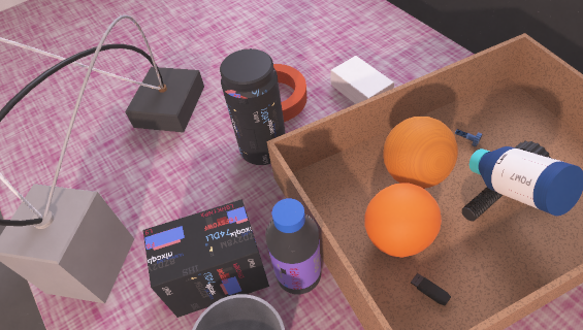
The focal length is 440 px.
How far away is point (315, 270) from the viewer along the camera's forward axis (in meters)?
0.464

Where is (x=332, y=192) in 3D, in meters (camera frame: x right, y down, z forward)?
(0.054, 0.036, 0.570)

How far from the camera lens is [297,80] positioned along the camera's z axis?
67.8 cm

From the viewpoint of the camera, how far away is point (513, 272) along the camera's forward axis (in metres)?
0.481

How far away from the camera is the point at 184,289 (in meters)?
0.441

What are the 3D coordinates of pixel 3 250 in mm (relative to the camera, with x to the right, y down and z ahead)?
(-283, 84, 434)

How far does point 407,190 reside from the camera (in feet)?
1.526

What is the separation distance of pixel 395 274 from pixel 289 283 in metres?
0.123

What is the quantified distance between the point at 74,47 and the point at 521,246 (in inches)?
31.32

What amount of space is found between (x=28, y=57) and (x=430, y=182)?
2.430 ft

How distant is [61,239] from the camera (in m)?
0.436

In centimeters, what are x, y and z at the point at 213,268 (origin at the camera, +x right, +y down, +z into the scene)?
(-7.7, 10.2, 42.8)

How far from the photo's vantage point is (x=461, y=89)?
639mm

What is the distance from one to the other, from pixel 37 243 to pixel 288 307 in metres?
0.265

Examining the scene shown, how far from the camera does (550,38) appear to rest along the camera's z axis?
0.743m

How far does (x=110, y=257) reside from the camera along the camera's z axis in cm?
50.6
